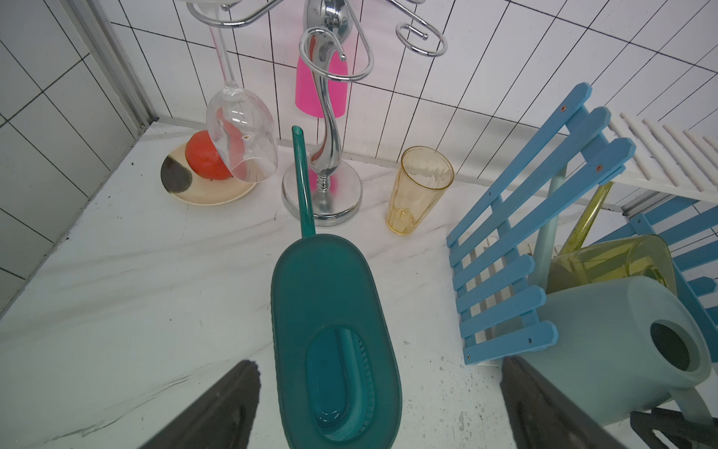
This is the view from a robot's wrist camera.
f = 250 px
- The spot at pixel (384, 254) or the spot at pixel (625, 154): which one is nearer the camera?
- the spot at pixel (625, 154)
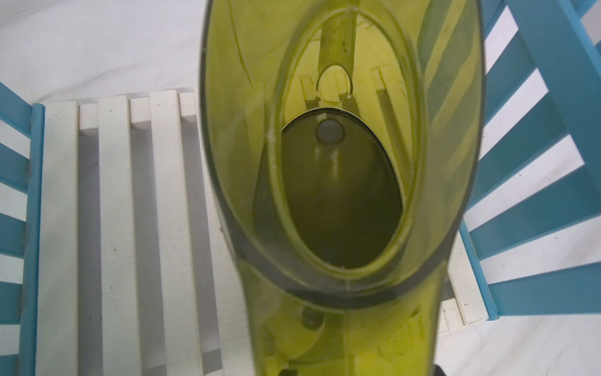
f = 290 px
- The spot at pixel (46, 320) or the spot at pixel (39, 31): which one is nearer the camera?
- the spot at pixel (46, 320)
